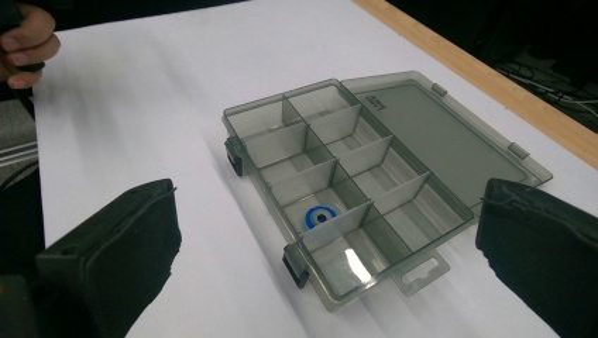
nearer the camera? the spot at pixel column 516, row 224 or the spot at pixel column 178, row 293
spot at pixel column 516, row 224
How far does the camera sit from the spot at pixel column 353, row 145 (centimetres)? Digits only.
32.9
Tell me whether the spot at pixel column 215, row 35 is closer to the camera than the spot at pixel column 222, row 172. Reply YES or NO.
NO
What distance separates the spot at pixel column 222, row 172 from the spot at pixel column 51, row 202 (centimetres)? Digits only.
14.5
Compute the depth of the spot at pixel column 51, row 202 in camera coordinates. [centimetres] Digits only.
26.1
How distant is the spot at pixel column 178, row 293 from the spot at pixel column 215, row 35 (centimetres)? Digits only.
37.0
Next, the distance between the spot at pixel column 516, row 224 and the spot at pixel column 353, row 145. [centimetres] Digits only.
26.2
